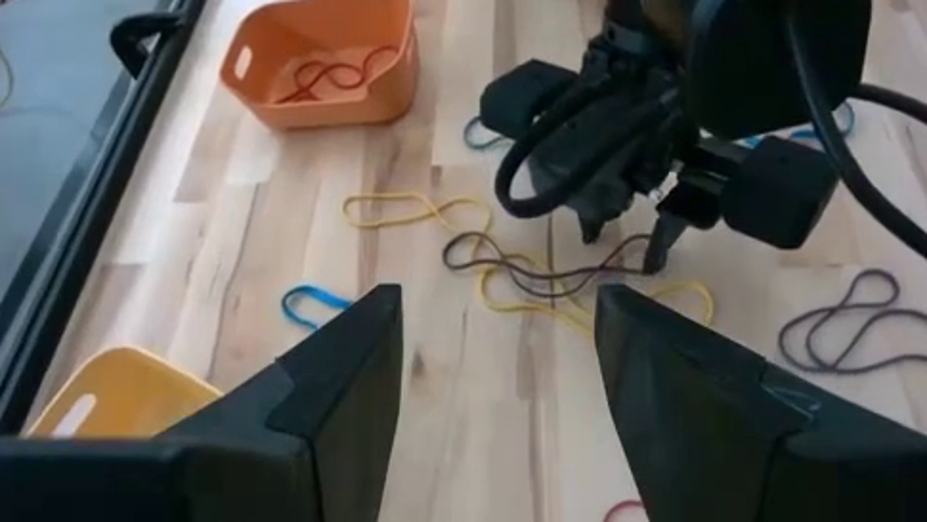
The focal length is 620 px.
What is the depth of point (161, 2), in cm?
233.2
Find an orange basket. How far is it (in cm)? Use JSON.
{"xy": [322, 52], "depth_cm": 55.8}
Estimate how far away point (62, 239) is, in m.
0.486
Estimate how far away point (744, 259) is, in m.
0.370
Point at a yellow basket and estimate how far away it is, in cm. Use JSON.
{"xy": [127, 396], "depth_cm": 38.3}
